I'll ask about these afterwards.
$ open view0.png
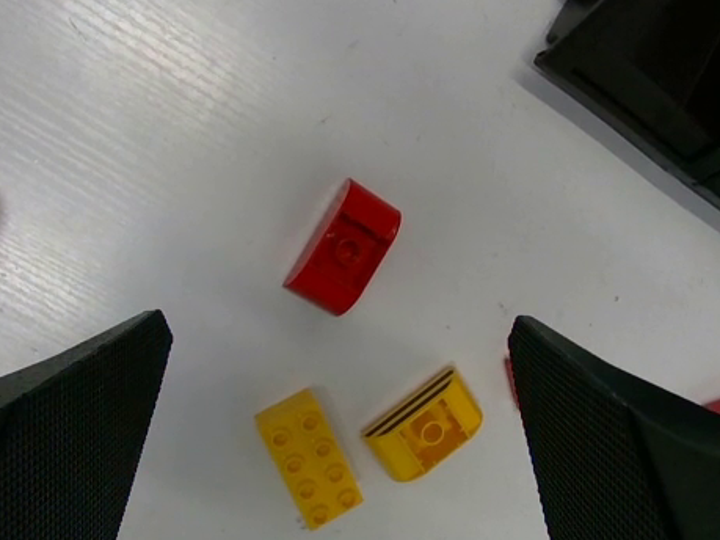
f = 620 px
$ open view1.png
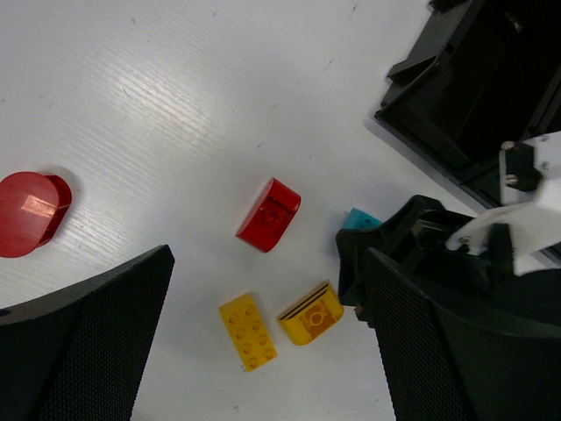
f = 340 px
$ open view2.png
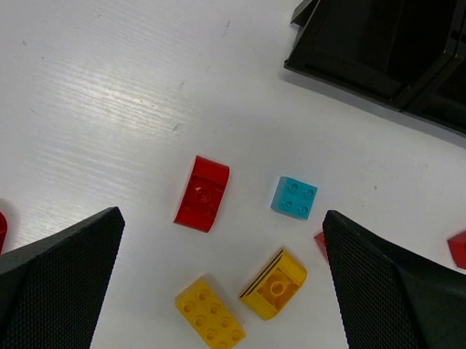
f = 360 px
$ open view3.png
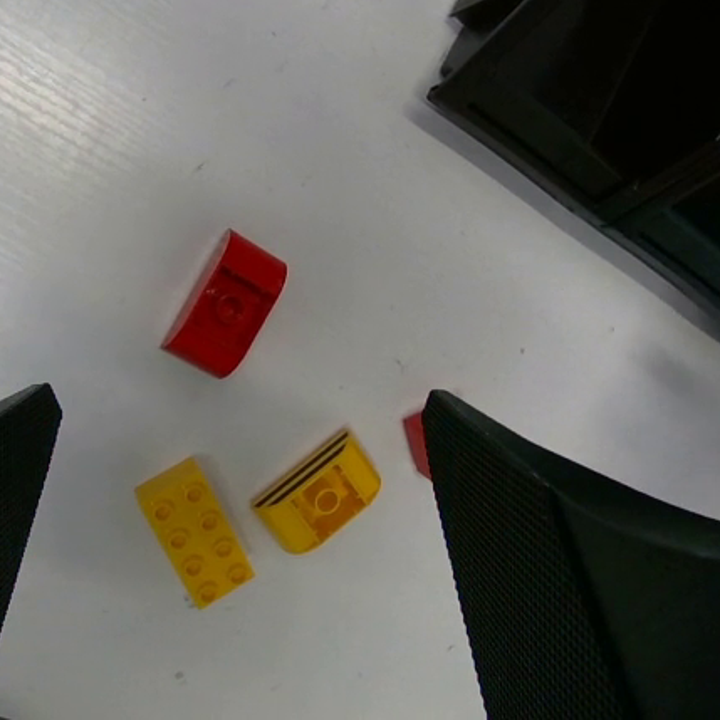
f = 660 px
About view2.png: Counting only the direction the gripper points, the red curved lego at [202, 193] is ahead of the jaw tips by 9.9 cm.
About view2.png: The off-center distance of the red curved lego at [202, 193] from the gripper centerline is 2.3 cm to the left.
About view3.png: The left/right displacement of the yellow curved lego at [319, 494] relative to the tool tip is 3.3 cm to the right.
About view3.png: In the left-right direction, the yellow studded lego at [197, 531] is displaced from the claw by 2.5 cm to the left.
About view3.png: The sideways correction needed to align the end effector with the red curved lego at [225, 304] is 1.2 cm to the left.
